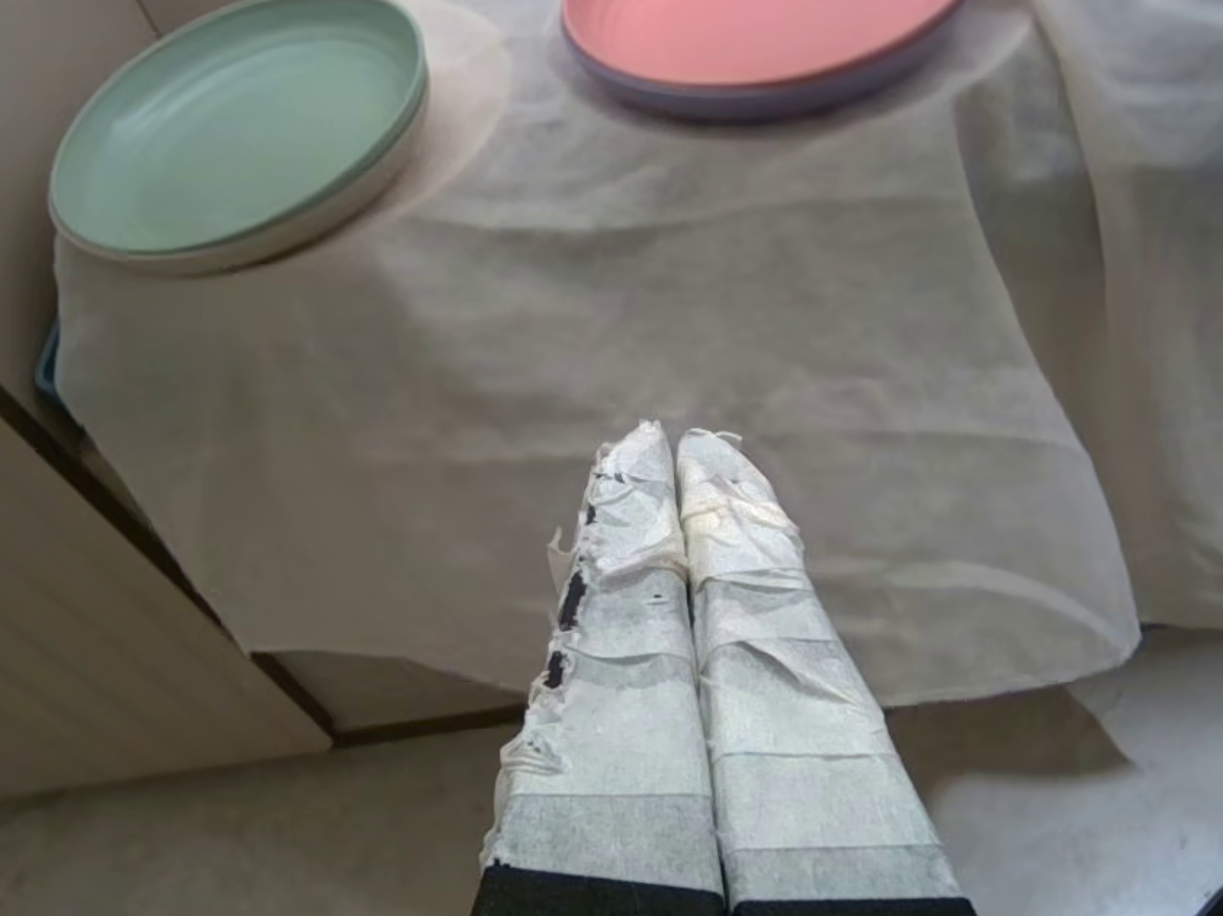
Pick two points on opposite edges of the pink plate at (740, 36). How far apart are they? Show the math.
Actual span ≈ 16.6 cm
Edge pixels: (570, 36), (921, 36)
Span in the image = 921 - 570 = 351 px
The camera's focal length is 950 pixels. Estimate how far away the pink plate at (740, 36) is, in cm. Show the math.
Depth = focal length · actual span / span in the image = 950 · 16.6 / 351 = 44.9 cm
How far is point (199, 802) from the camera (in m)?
0.84
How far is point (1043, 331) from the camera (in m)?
0.46
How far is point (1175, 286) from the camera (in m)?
0.44
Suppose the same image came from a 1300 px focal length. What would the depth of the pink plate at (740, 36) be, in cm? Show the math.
Depth = focal length · actual span / span in the image = 1300 · 16.6 / 351 = 61.5 cm
